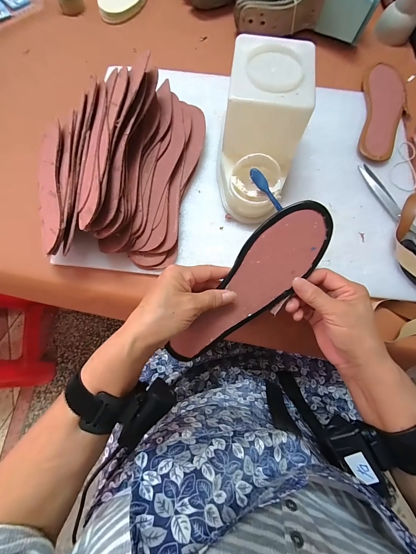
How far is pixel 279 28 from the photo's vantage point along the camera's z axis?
439 millimetres

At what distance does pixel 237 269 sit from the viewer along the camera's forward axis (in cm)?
27.0

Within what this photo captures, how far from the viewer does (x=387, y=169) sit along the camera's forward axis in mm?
373

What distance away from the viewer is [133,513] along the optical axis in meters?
0.157

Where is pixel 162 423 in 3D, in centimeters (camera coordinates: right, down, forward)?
(-6.4, 20.6, 33.8)

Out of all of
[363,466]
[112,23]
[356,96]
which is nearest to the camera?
[363,466]

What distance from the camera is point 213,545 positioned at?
5.98 inches

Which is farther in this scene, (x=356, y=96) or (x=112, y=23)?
(x=112, y=23)

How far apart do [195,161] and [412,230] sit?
0.324 metres

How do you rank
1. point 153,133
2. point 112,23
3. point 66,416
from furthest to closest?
point 112,23 > point 153,133 > point 66,416

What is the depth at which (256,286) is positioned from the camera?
0.898 ft

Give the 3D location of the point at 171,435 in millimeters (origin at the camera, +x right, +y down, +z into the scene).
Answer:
(-45, 196, 298)

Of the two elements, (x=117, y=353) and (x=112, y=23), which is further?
(x=112, y=23)

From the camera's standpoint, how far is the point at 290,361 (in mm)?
490

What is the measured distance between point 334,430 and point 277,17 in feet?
2.111

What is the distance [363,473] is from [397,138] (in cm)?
46.6

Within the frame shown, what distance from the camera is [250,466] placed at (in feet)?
0.675

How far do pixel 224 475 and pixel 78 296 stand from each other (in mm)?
292

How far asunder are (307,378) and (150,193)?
0.426m

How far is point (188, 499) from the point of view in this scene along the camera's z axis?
0.165 metres

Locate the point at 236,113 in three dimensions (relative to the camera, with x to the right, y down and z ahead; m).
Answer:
(0.033, -0.190, 0.280)

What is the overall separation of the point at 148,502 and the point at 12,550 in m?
0.096
